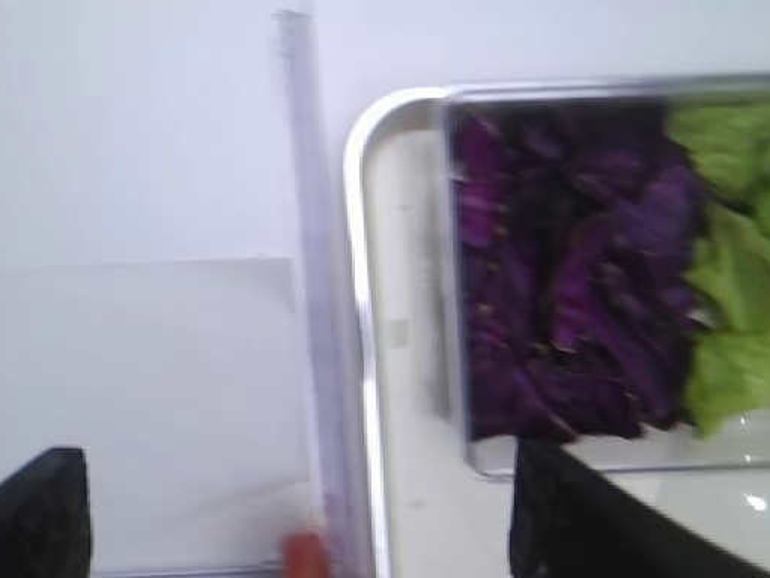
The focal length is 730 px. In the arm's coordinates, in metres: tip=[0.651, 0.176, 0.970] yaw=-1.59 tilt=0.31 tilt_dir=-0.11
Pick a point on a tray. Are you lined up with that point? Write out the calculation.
Tray: pixel (740, 444)
Spot straight below the gripper: (282, 366)
Error right in the picture: about 0.190 m
Error up in the picture: about -0.034 m
Picture right, in the arm's axes = (cos(yaw), sin(yaw)) = (cos(-1.59), sin(-1.59)) = (-0.019, -1.000)
Picture up, in the arm's axes = (-sin(yaw), cos(yaw)) = (1.000, -0.019)
Move = error right * picture right + error up * picture up = 0.190 * (-0.019, -1.000) + (-0.034) * (1.000, -0.019) = (-0.038, -0.189) m
Goal = tip + move = (0.651, 0.176) + (-0.038, -0.189) = (0.613, -0.013) m
Length of the move = sqrt((-0.038)^2 + (-0.189)^2) = 0.193 m
Lined up (within 0.02 m)? 0.193 >= 0.02, so no
